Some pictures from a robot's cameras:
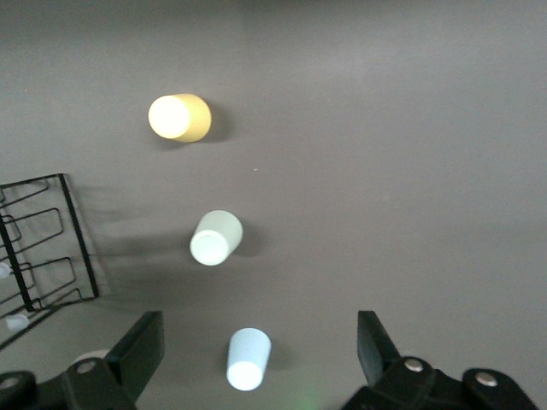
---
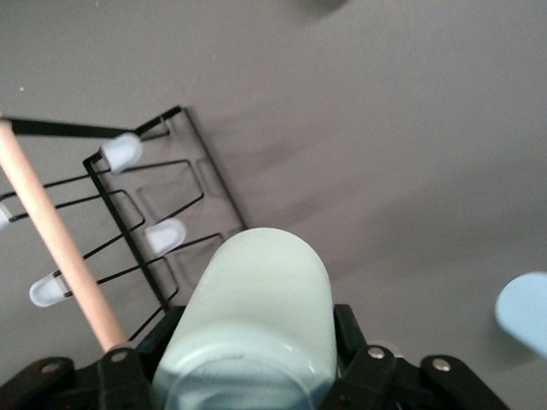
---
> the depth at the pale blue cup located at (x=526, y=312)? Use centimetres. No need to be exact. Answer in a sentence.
It's about 36cm away.
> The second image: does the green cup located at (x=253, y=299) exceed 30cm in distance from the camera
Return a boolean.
false
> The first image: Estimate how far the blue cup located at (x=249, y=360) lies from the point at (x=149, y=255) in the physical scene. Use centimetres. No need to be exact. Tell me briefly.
About 25cm, straight-line.
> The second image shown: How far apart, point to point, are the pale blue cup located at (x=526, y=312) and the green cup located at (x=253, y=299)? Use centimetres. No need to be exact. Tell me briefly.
Looks like 38cm.
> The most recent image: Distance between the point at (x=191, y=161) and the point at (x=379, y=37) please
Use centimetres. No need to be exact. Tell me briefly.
approx 24cm
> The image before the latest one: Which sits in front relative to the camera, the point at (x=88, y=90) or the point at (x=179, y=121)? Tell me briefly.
Closer: the point at (x=179, y=121)
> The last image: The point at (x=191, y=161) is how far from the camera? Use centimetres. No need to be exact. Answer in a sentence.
I'd estimate 37cm.
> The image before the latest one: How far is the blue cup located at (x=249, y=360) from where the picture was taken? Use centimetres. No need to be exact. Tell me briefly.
Maybe 54cm.
